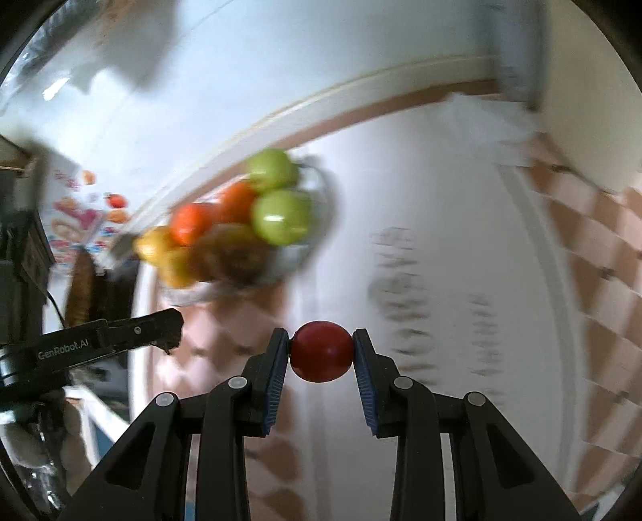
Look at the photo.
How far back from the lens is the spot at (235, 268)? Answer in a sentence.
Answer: The range from the camera to the spot at (235, 268) is 22.5 cm.
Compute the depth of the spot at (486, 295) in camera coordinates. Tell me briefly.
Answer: The depth of the spot at (486, 295) is 16.7 cm.
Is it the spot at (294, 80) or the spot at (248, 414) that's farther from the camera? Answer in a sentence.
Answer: Of the spot at (294, 80) and the spot at (248, 414), the more distant from the viewpoint is the spot at (294, 80).
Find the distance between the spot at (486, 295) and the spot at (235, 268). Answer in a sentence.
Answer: Measured in 3D, the distance from the spot at (486, 295) to the spot at (235, 268) is 22.3 cm.
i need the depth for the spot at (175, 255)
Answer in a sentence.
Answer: The estimated depth of the spot at (175, 255) from the camera is 28.2 cm.
